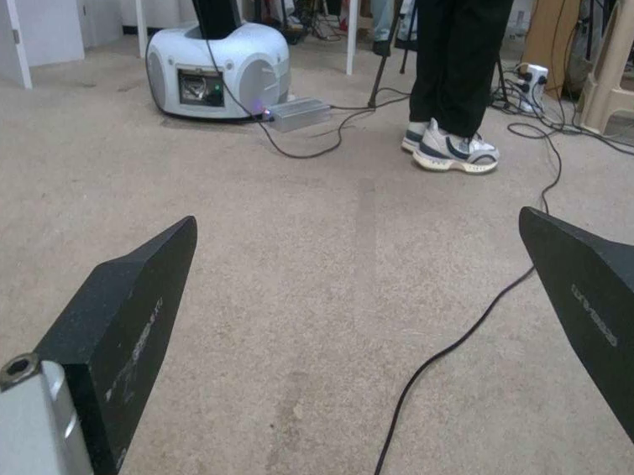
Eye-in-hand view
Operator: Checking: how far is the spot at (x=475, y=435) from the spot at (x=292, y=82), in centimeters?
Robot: 156.1cm
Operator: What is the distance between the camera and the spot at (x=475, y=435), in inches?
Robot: 23.0in
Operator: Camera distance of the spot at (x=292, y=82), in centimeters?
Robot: 190.5cm
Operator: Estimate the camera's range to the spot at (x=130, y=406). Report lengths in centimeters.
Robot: 9.2cm
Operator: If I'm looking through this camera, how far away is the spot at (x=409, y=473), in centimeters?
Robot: 53.9cm
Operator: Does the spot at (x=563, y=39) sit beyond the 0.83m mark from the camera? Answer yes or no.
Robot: Yes
